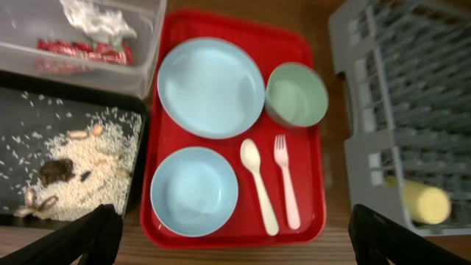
| width across the pale blue plate at 210,79 | 18.4 cm |
| the pale blue plate at 210,79 distance to camera | 42.5 cm |
| more distant of the white spoon / the red tray | the red tray |
